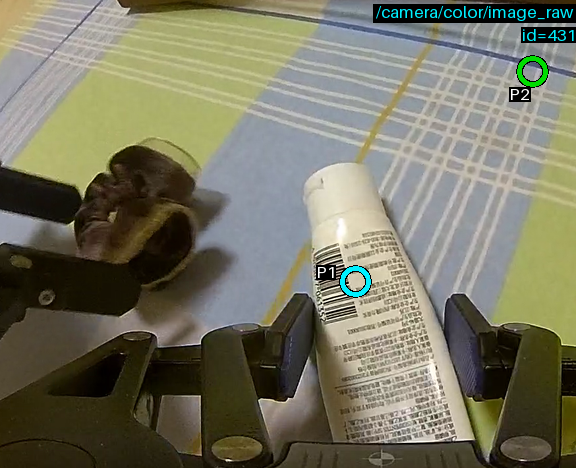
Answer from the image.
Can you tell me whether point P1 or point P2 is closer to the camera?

point P1

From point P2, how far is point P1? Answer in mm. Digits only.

146

